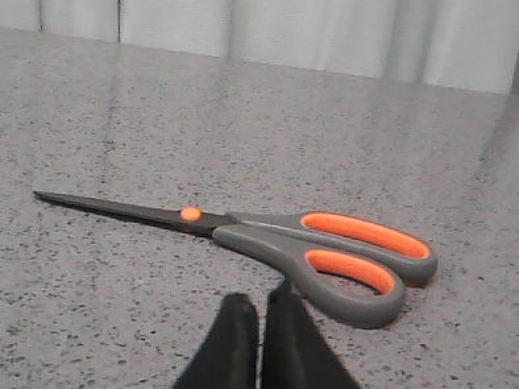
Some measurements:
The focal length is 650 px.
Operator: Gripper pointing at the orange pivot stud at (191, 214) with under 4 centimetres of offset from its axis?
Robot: No
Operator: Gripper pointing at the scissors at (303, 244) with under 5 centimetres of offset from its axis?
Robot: No
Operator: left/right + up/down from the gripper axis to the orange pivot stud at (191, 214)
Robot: Left: 3.3 centimetres, then down: 6.6 centimetres
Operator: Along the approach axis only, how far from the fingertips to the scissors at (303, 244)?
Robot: 17.4 centimetres
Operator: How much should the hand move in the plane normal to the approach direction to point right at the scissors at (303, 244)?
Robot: Right: 2.1 centimetres, then down: 7.4 centimetres
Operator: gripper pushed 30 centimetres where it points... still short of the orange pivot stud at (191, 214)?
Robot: No
